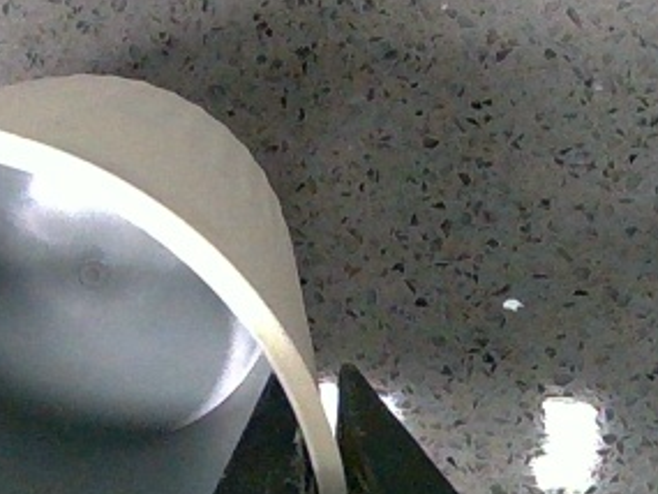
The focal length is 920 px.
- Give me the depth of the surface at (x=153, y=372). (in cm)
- The surface at (x=153, y=372) sits about 18.4 cm away.
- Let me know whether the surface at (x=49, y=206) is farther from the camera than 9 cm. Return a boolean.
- True
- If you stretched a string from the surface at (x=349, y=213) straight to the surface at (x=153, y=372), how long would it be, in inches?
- Roughly 2.1 in.
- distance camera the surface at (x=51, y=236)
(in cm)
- Roughly 17.7 cm from the viewpoint.
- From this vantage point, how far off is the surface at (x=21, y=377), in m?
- It's about 0.175 m away.
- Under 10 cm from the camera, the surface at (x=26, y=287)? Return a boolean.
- False
